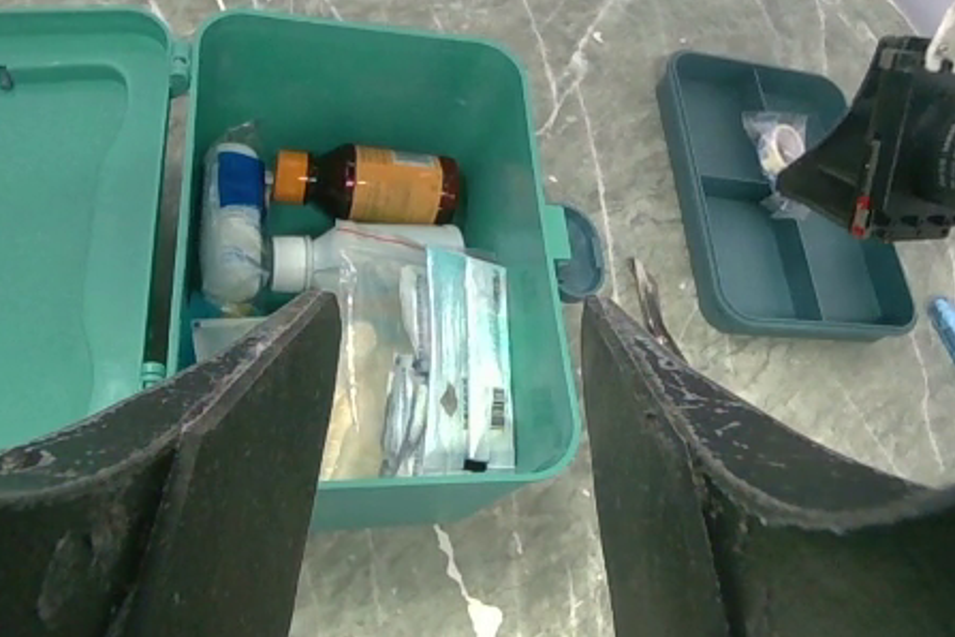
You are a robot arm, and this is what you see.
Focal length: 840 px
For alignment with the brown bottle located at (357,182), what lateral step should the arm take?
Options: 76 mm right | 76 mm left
76 mm left

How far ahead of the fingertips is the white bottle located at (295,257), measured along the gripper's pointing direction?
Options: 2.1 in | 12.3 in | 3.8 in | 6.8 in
6.8 in

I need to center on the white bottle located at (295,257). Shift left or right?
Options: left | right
left

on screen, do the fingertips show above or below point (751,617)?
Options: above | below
above

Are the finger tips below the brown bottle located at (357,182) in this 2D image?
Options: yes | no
yes

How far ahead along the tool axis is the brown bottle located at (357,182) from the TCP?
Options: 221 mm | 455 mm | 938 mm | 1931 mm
221 mm

